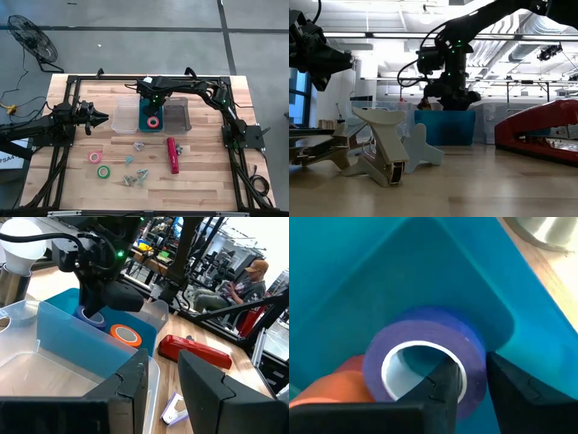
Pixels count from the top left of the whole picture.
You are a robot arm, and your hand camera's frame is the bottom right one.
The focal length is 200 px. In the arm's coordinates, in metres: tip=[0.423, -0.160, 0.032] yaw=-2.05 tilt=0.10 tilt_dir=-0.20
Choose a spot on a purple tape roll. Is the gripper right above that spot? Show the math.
Purple tape roll: at (423, 355)
Going straight down, the gripper lands at: (475, 358)
Error right in the picture ≈ -0.034 m
Error up in the picture ≈ -0.009 m
Picture right, in the arm's axes = (cos(yaw), sin(yaw)) = (cos(-2.05), sin(-2.05)) = (-0.461, -0.887)
Picture up, in the arm's axes = (-sin(yaw), cos(yaw)) = (0.887, -0.461)
Move = error right * picture right + error up * picture up = -0.034 * (-0.461, -0.887) + (-0.009) * (0.887, -0.461) = (0.008, 0.034) m
New position = tip + move = (0.423, -0.160) + (0.008, 0.034) = (0.431, -0.126) m
Length of the move = sqrt(0.008^2 + 0.034^2) = 0.035 m
Lined up (within 0.02 m)? 0.035 >= 0.02, so no
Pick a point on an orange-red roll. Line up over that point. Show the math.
Orange-red roll: at (327, 388)
Going straight down, the gripper lands at: (475, 358)
Error right in the picture ≈ -0.079 m
Error up in the picture ≈ -0.014 m
Picture right, in the arm's axes = (cos(yaw), sin(yaw)) = (cos(-2.05), sin(-2.05)) = (-0.461, -0.887)
Picture up, in the arm's axes = (-sin(yaw), cos(yaw)) = (0.887, -0.461)
Move = error right * picture right + error up * picture up = -0.079 * (-0.461, -0.887) + (-0.014) * (0.887, -0.461) = (0.024, 0.077) m
New position = tip + move = (0.423, -0.160) + (0.024, 0.077) = (0.447, -0.083) m
Length of the move = sqrt(0.024^2 + 0.077^2) = 0.081 m
Lined up already (within 0.02 m)? 0.081 >= 0.02, so no
